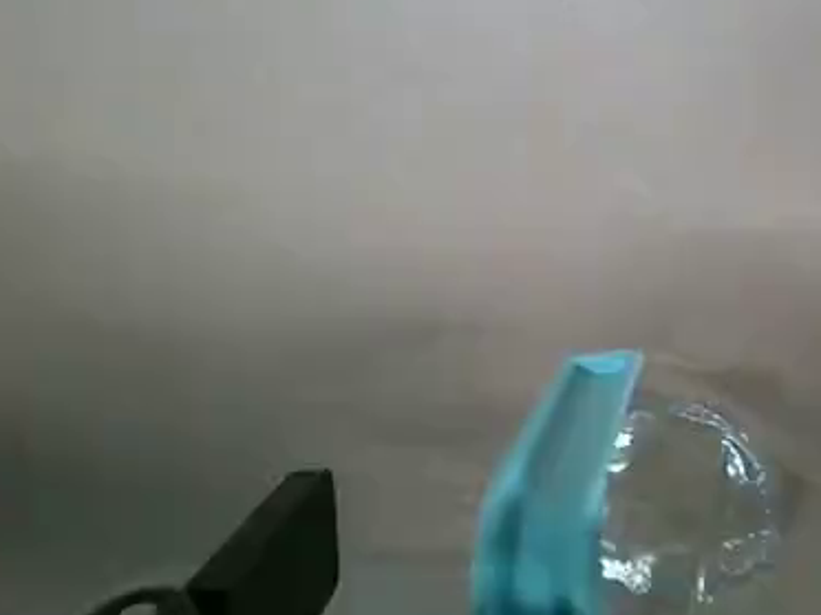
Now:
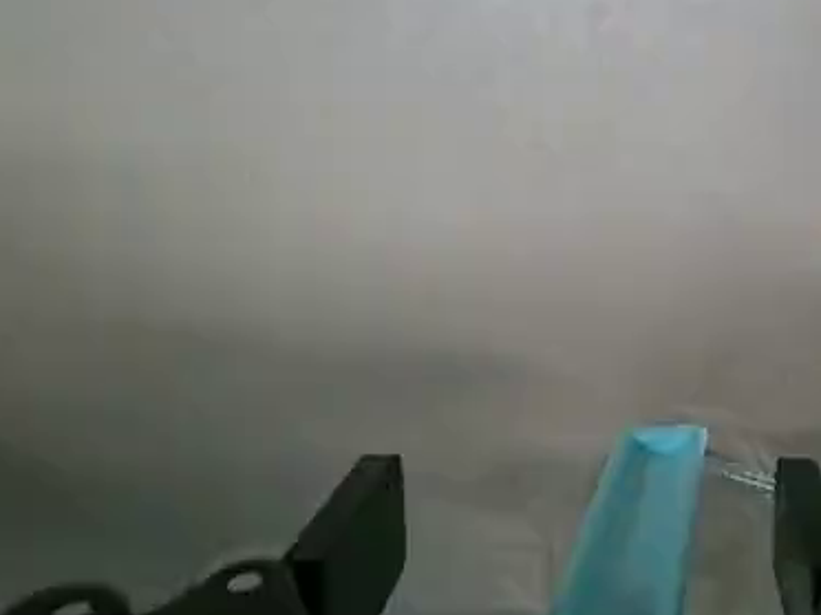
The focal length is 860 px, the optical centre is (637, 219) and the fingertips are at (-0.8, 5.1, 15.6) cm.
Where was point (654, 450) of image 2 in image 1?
[590, 372]
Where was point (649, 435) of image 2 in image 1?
[588, 359]
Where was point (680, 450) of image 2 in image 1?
[616, 374]
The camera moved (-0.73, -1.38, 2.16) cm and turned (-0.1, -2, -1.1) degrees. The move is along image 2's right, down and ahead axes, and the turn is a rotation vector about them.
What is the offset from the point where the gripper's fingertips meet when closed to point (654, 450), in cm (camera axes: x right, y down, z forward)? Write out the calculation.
Match in image 1: (590, 372)
Lens distortion: small
With the camera's turn undone = (590, 372) rotated by (0.1, 2, 1.1) degrees = (617, 370)
Disparity in y = 370 − 450 = -80 px
Pixels from centre = 370 − 219 = 151 px
Depth = (focal length × move down − pixels from centre × move ahead) / disparity = (860 × (-1.38) − 151 × 2.16) / (-80) = (-1186.8 − 326.16) / (-80) = -1512.96 / (-80) = 18.9 cm
Right of the camera = (x − centre x) × depth / focal length = (654 − 637) × 18.9 / 860 = 0.4 cm
Down from the camera = (y − centre y) × depth / focal length = (450 − 219) × 18.9 / 860 = 5.1 cm
Offset = (right, down, depth) − fingertips = (0.4, 5.1, 18.9) − (-0.8, 5.1, 15.6) = (1.2, 0.0, 3.3) cm
Would closing now pinch that exact spot? no
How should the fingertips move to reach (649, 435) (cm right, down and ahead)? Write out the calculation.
Match in image 1: (588, 359)
Lens distortion: small
With the camera's turn undone = (588, 359) rotated by (0.1, 2, 1.1) degrees = (615, 357)
Disparity in y = 357 − 435 = -78 px
Pixels from centre = 357 − 219 = 138 px
Depth = (focal length × move down − pixels from centre × move ahead) / disparity = (860 × (-1.38) − 138 × 2.16) / (-78) = (-1186.8 − 298.08) / (-78) = -1484.88 / (-78) = 19.0 cm
Right of the camera = (x − centre x) × depth / focal length = (649 − 637) × 19.0 / 860 = 0.3 cm
Down from the camera = (y − centre y) × depth / focal length = (435 − 219) × 19.0 / 860 = 4.8 cm
Offset = (right, down, depth) − fingertips = (0.3, 4.8, 19.0) − (-0.8, 5.1, 15.6) = (1.1, -0.3, 3.4) cm
Would closing now pinch that exact spot? no
